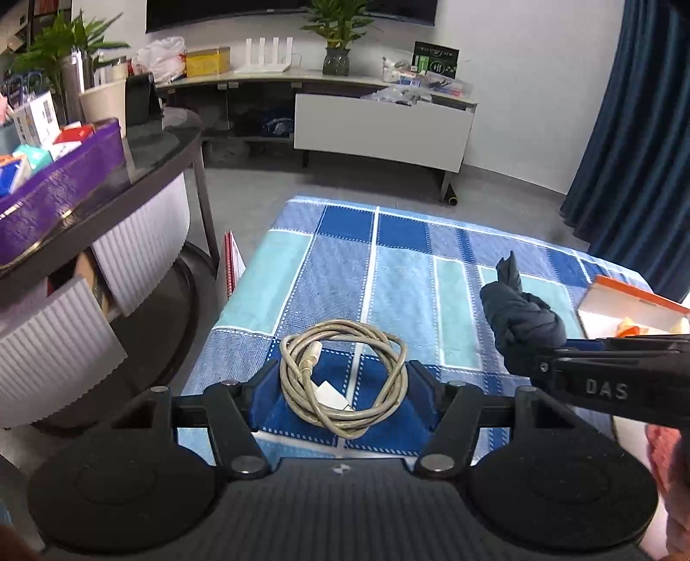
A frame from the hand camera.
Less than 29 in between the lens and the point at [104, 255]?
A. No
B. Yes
B. Yes
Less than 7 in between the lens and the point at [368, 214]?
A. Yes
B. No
B. No
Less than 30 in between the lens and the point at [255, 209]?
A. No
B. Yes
A. No
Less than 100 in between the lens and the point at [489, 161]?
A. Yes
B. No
A. Yes
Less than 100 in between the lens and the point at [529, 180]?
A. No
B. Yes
B. Yes
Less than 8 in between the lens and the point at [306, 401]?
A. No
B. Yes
B. Yes
